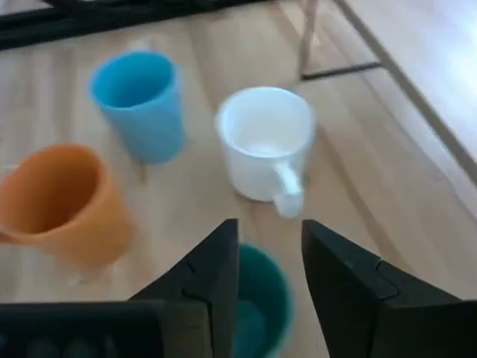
<question>How about the blue mug at (135, 90), does it exceed 20 centimetres across? Answer yes or no.</question>
<answer>no</answer>
<question>Tell me the width of the white mug at (265, 118) in the real world. In cm, please. Leave out the unit.</question>
<answer>7.3</answer>
<question>What's the distance from my viewpoint to the blue mug at (135, 90)? In cm, please. Leave out the unit.</question>
<answer>36.3</answer>
<question>Please tell me whether the teal cup at (263, 303) or the white mug at (265, 118) is farther from the camera.</question>
<answer>white mug</answer>
<question>What's the length of the vector from the teal cup at (263, 303) to the white mug at (265, 118)? In cm, please. Leave out the unit.</question>
<answer>17.4</answer>
<question>how long is the blue mug at (135, 90) actually, not in the image
In cm, please. Leave out the unit.</question>
<answer>11.8</answer>
